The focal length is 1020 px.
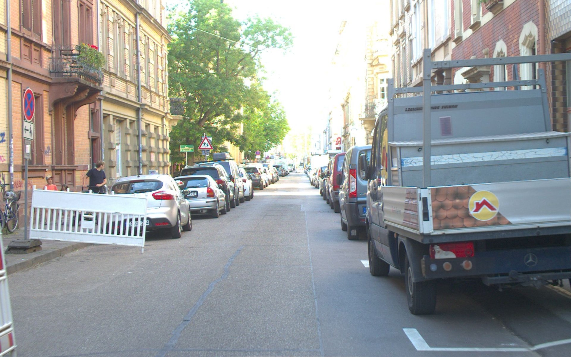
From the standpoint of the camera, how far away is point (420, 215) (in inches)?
366

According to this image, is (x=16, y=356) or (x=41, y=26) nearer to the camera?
(x=16, y=356)

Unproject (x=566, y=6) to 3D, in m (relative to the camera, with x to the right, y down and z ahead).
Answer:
(5.31, -3.14, 19.16)

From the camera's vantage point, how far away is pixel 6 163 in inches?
927

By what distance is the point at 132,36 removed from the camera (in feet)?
137

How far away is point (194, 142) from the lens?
68658 millimetres

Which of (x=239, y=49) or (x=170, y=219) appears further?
(x=239, y=49)

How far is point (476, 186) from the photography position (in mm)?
10893

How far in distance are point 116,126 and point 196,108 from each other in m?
26.8

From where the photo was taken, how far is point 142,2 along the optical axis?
1668 inches

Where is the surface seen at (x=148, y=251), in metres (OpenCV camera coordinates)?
(-2.45, 1.39, 18.48)

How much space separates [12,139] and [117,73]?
44.1 feet

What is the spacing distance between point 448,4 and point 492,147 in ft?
83.3

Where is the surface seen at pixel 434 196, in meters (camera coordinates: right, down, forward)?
(1.31, 0.19, 8.86)

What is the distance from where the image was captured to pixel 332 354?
807 cm

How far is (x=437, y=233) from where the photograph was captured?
887cm

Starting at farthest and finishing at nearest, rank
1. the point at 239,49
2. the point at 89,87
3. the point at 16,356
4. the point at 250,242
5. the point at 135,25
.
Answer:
1. the point at 239,49
2. the point at 135,25
3. the point at 89,87
4. the point at 250,242
5. the point at 16,356

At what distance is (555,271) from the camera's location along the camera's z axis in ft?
32.3

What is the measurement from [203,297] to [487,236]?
3.82 metres

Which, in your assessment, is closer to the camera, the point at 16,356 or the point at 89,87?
the point at 16,356

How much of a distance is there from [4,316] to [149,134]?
36845 millimetres

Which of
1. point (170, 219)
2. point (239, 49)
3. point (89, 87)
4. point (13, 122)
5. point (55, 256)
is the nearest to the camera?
point (55, 256)

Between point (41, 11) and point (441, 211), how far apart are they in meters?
20.3
